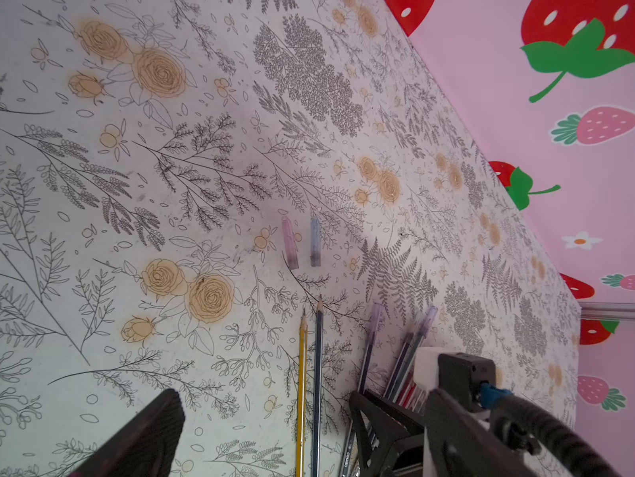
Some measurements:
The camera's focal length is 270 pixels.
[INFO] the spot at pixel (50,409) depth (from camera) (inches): 6.1
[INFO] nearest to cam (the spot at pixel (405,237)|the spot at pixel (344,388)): spot at pixel (344,388)
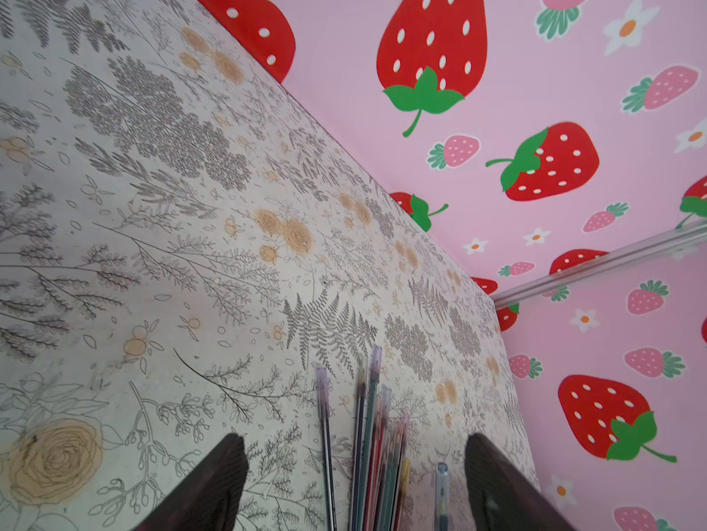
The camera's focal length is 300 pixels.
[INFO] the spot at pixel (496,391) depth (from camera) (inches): 24.7
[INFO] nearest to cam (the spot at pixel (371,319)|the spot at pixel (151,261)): spot at pixel (151,261)
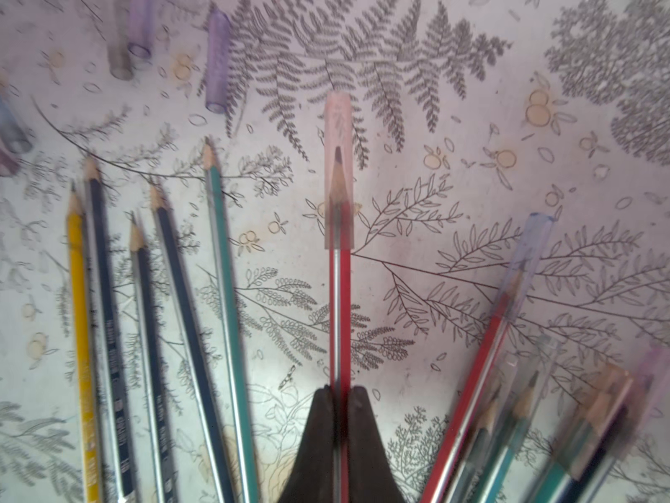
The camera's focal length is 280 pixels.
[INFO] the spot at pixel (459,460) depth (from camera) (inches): 5.0
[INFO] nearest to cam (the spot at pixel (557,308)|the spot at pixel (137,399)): spot at pixel (557,308)
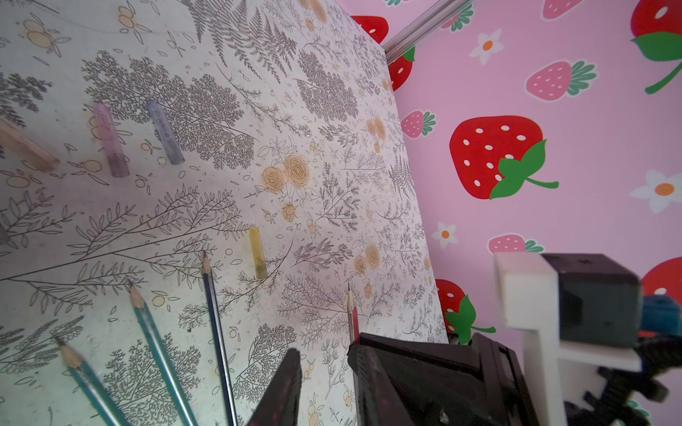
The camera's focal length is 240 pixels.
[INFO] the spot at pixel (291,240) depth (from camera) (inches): 10.5
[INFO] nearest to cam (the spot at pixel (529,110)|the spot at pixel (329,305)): spot at pixel (329,305)
